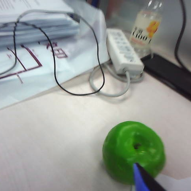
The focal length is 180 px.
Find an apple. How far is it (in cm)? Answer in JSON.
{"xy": [131, 153], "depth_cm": 21.4}
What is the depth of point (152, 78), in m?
0.450
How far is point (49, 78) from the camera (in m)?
0.364
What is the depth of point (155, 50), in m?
0.561
